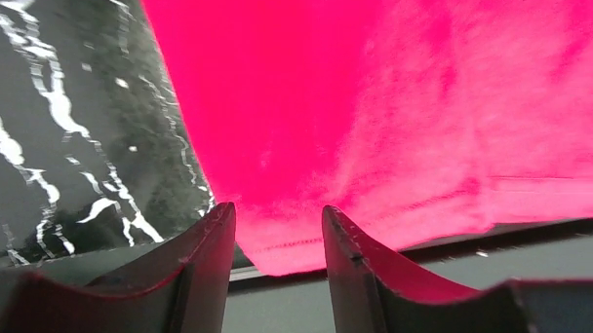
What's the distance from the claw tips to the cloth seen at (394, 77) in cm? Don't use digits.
Seven centimetres
